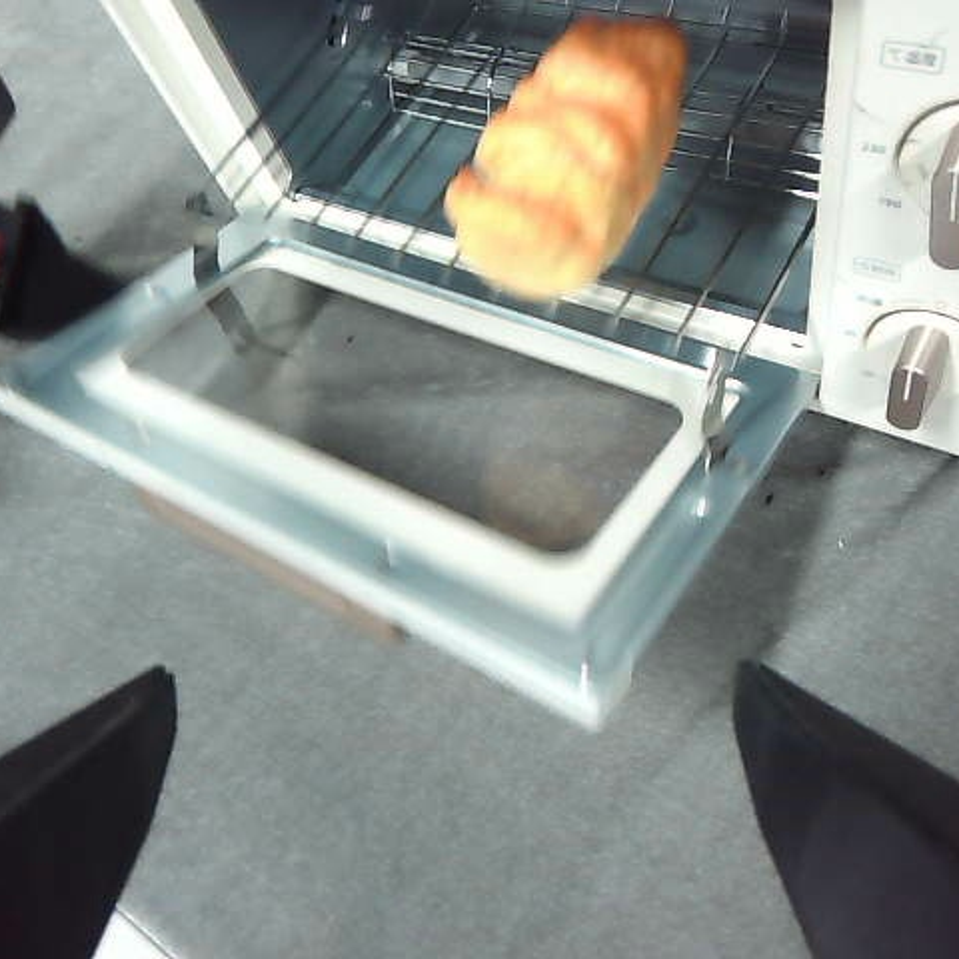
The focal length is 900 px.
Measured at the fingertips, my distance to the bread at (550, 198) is twenty-one centimetres.
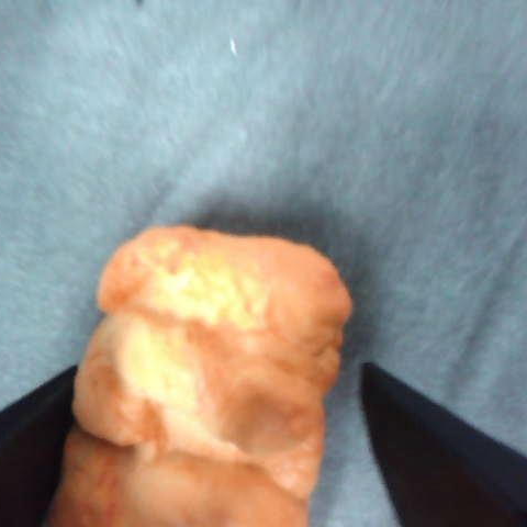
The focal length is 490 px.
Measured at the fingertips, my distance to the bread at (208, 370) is three centimetres.
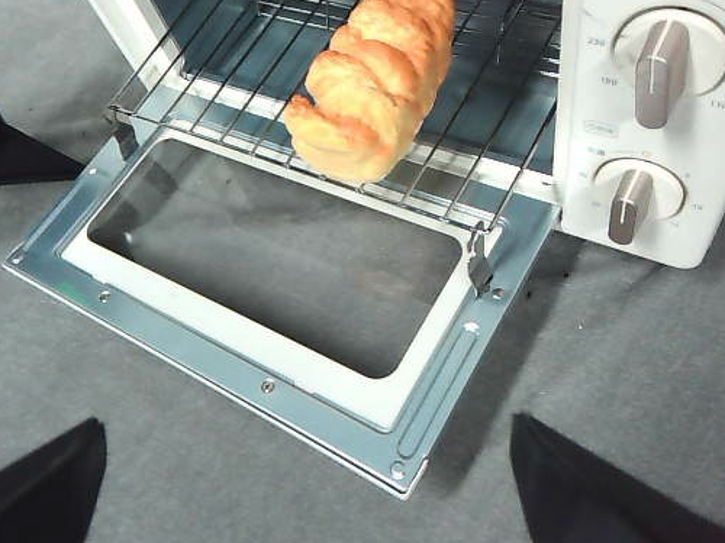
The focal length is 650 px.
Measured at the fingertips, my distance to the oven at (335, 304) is twenty-seven centimetres.
